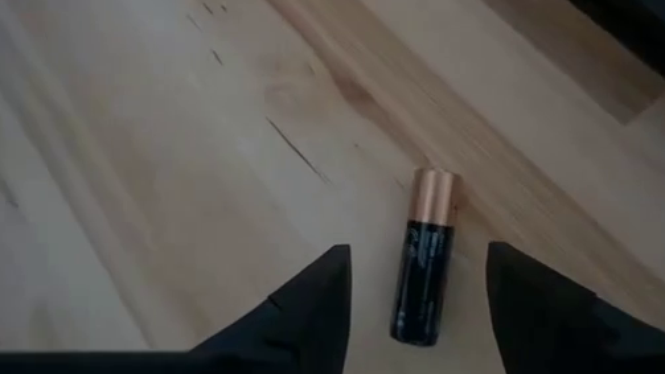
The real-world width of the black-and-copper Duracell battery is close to 0.013 meters.
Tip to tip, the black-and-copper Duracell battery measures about 0.049 meters.
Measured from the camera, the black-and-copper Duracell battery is 0.119 meters away.
